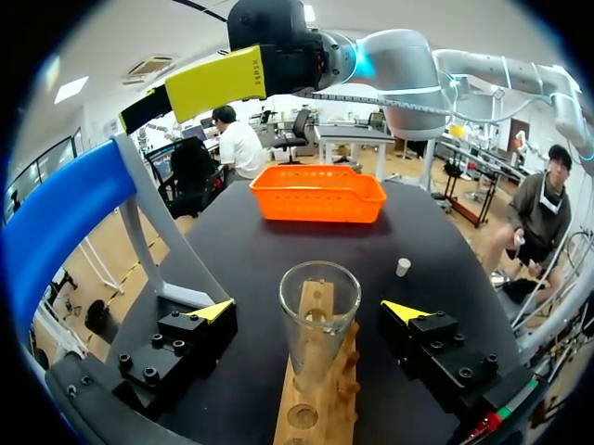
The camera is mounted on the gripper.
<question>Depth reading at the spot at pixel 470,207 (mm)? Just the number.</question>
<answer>2039</answer>
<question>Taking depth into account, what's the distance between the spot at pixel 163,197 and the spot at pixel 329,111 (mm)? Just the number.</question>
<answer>4451</answer>
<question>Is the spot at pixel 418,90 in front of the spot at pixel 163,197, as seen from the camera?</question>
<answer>Yes</answer>
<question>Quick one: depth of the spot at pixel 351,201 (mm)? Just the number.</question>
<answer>392</answer>
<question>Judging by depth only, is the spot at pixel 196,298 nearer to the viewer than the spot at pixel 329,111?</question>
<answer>Yes</answer>
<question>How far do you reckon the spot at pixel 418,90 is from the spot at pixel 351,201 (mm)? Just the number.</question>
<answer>255</answer>
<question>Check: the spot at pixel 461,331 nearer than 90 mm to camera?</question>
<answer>No</answer>
